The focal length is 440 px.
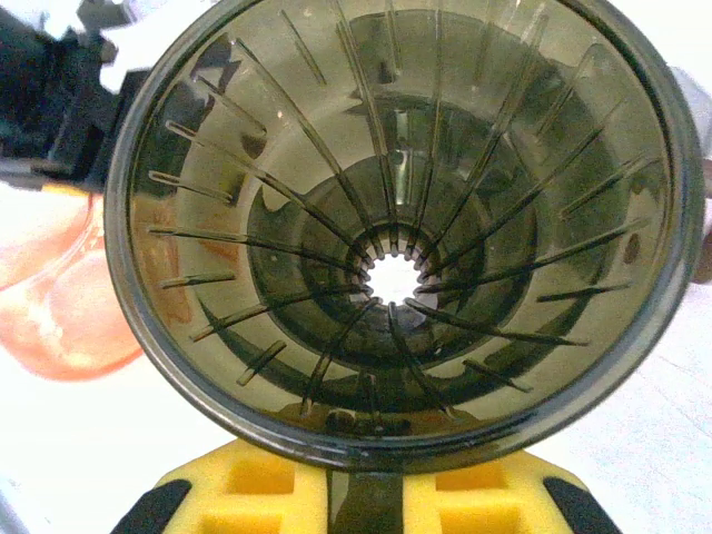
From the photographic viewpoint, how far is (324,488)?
0.061m

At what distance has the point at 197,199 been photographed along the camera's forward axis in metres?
0.105

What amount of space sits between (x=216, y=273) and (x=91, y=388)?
7.56 inches

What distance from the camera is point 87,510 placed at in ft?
0.709

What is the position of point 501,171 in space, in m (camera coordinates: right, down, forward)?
(0.044, -0.028, 0.126)

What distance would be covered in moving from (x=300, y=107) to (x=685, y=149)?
90 mm

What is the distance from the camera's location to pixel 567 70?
0.308 ft

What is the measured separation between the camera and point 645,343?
6.3 centimetres

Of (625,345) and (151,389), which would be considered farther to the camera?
(151,389)

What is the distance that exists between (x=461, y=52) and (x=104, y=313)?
0.833 feet

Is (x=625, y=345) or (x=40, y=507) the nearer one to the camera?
(x=625, y=345)

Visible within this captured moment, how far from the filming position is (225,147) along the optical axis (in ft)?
0.366

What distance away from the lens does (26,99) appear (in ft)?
0.556

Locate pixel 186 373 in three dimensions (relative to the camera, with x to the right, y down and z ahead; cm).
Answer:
(-2.5, 1.6, 6.7)

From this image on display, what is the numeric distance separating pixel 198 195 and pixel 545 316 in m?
0.087

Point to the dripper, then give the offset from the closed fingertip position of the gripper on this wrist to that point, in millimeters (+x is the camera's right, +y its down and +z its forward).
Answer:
[389,223], offset (13, -52, 72)

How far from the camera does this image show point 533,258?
11.7 cm
